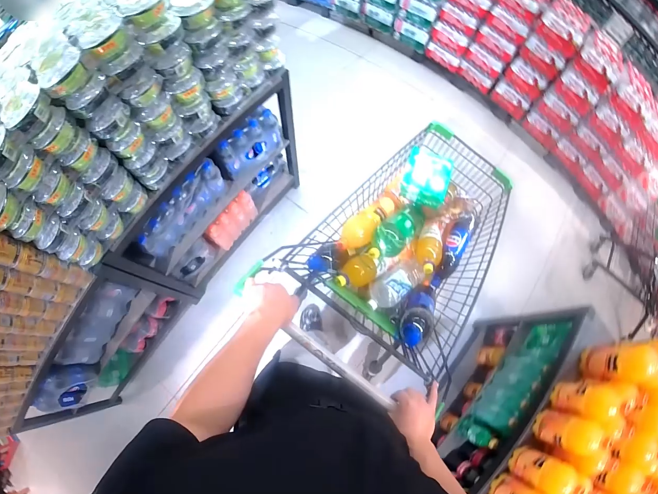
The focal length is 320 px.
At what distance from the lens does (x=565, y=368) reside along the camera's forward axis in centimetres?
74.0

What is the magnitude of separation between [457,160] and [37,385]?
1.639 meters

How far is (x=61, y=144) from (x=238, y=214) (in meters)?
0.914

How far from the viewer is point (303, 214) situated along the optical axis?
171.1 cm

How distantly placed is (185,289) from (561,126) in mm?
2410

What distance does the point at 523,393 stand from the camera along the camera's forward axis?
0.861 metres

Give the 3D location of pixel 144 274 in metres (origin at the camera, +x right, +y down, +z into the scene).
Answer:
(-0.662, 0.089, 1.022)

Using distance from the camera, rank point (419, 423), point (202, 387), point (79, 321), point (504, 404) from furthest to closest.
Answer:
point (504, 404) → point (79, 321) → point (419, 423) → point (202, 387)

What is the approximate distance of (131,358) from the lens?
4.388 feet

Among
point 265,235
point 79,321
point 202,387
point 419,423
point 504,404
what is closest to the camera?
point 202,387

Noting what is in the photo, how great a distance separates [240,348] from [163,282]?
0.877 meters

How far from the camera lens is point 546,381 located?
0.801m

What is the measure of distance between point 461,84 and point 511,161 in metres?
0.631

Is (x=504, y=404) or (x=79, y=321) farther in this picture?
(x=504, y=404)

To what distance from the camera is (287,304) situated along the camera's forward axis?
623 mm

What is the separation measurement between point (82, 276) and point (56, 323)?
0.181 m

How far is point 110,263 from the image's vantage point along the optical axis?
2.534 ft

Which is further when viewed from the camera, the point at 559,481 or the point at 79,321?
the point at 79,321

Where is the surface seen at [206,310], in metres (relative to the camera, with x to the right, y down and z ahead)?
(-0.629, 0.320, 1.552)

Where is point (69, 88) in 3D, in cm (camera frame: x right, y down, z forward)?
(-41.8, -28.4, 35.7)

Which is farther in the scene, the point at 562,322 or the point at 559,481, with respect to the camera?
the point at 562,322

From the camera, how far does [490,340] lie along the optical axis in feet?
4.531

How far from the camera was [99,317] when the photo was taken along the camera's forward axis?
87.8 cm
